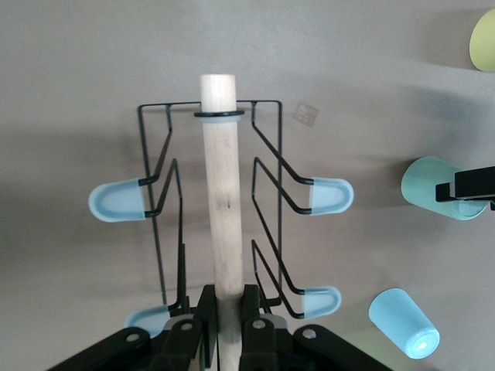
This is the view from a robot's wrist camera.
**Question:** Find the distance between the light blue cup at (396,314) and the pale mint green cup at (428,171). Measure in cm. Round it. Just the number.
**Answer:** 23

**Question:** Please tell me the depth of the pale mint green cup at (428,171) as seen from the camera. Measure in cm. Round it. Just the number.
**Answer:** 40

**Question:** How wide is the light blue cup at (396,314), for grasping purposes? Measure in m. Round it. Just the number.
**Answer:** 0.07

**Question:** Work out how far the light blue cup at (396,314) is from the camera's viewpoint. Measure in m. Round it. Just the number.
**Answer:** 0.46

